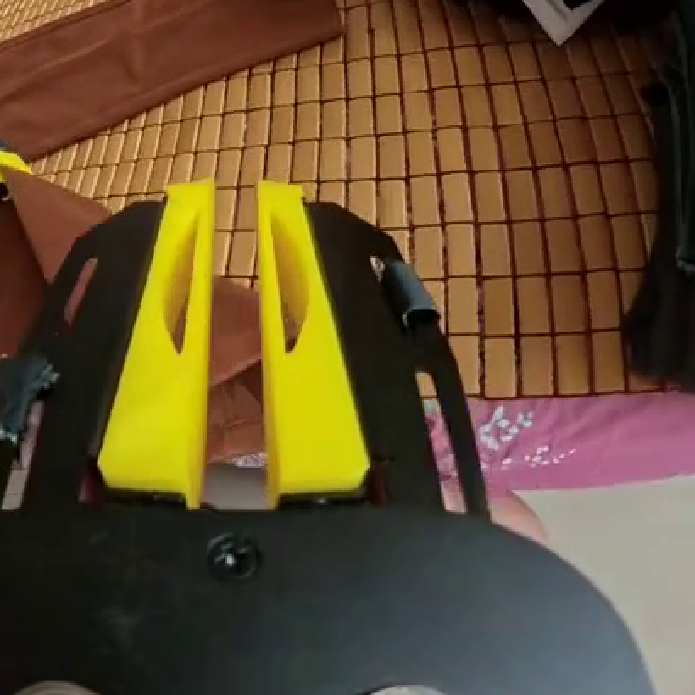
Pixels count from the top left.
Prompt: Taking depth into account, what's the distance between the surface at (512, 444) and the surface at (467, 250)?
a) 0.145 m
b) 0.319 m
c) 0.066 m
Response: a

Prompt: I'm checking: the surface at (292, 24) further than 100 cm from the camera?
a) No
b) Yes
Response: a

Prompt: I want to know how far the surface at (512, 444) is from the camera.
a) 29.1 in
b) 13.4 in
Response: b

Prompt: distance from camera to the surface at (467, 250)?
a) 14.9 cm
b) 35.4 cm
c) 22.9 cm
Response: b

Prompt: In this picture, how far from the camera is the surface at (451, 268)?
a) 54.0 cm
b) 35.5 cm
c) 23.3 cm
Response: b

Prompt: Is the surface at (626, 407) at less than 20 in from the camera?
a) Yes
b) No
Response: a

